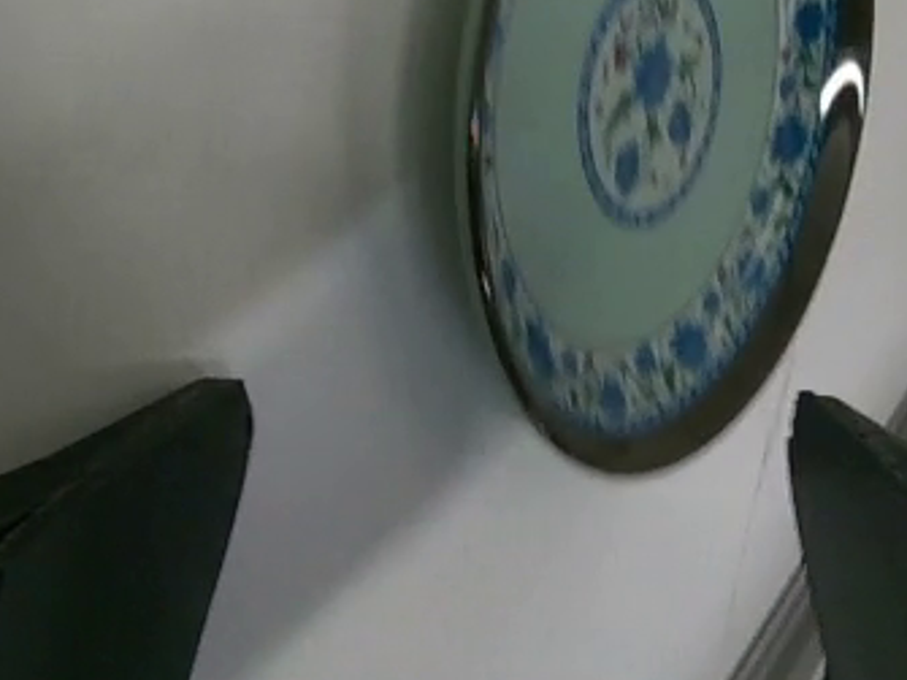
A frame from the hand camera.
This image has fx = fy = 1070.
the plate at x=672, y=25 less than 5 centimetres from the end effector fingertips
Nope.

